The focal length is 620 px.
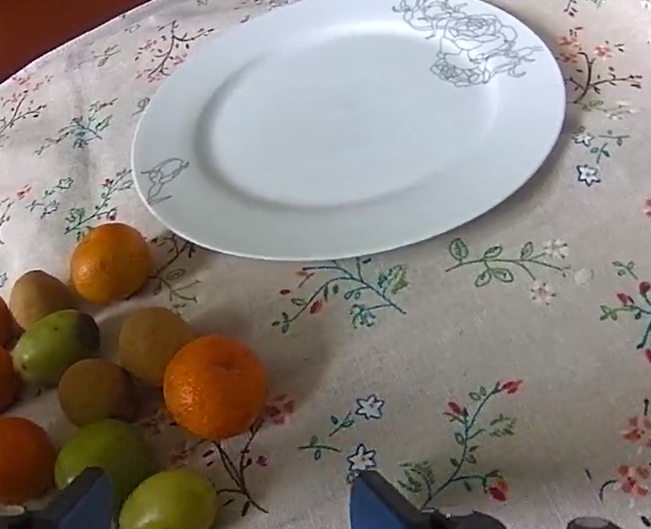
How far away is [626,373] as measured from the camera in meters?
0.182

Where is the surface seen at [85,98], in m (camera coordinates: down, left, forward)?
(-0.111, 0.151, 0.377)

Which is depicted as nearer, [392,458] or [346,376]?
[392,458]

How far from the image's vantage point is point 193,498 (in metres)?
0.170

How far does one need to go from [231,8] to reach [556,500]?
362 millimetres

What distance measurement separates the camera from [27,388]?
0.235m

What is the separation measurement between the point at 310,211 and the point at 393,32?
14.0 centimetres

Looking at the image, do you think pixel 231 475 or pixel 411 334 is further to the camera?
pixel 411 334

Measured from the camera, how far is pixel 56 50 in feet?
1.366

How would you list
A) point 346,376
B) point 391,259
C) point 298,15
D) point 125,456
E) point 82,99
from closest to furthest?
1. point 125,456
2. point 346,376
3. point 391,259
4. point 298,15
5. point 82,99

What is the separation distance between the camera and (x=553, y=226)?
0.744ft

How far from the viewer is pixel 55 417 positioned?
0.221 metres

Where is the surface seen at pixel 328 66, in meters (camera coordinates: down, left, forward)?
(-0.104, -0.004, 0.321)

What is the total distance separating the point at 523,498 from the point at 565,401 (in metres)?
0.034

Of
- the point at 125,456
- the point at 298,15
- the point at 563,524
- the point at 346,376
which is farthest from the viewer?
the point at 298,15

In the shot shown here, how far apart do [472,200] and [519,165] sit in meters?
0.026

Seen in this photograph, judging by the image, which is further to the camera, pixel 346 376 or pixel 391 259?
pixel 391 259

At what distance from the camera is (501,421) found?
7.20 inches

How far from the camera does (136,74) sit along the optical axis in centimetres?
37.8

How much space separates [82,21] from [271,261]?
0.944 feet

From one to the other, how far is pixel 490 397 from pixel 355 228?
80mm

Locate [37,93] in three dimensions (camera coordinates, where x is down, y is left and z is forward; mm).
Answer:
(-124, 195, 394)

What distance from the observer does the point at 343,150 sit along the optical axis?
0.901 feet
